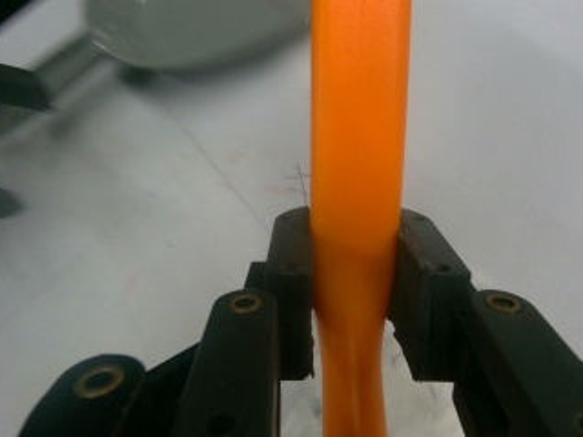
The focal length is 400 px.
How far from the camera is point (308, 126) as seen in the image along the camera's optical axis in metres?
0.236

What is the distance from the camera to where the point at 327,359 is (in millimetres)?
99

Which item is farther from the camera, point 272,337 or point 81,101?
point 81,101

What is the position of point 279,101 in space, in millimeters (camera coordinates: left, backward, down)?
(7, -249, -74)

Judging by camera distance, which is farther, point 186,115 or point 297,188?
point 186,115

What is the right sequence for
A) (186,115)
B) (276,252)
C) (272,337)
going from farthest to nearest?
(186,115)
(276,252)
(272,337)

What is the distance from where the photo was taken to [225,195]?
9.34 inches

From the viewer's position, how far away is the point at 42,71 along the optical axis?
0.250 m

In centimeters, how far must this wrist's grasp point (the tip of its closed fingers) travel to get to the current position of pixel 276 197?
11.8

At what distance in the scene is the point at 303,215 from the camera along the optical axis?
0.111m

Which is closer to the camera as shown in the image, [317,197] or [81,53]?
[317,197]

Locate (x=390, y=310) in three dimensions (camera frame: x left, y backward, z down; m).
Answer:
(-0.024, -0.095, 0.022)

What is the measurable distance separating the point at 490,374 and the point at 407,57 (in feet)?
0.210

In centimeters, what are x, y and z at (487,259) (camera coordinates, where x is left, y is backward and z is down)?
(-9.1, -17.8, 1.9)

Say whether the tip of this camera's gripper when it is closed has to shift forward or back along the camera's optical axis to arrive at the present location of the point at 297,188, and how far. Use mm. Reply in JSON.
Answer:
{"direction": "forward", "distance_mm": 113}

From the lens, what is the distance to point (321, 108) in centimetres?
8.4

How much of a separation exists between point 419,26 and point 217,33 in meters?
0.139

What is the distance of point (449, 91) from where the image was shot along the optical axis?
21.5cm

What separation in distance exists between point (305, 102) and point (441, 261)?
185 mm

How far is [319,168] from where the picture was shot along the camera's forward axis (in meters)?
0.088

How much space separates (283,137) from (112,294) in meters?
0.136

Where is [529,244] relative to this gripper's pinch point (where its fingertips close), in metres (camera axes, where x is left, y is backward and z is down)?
(-0.094, -0.063, 0.006)

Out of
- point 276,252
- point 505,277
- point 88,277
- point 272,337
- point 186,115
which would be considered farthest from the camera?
point 186,115

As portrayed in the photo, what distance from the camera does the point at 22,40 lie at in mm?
335

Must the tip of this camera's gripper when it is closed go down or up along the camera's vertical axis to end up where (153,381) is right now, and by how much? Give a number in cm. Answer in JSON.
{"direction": "down", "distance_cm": 2.0}

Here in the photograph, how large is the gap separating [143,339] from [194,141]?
0.123 metres

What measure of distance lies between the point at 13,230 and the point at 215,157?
0.485 feet
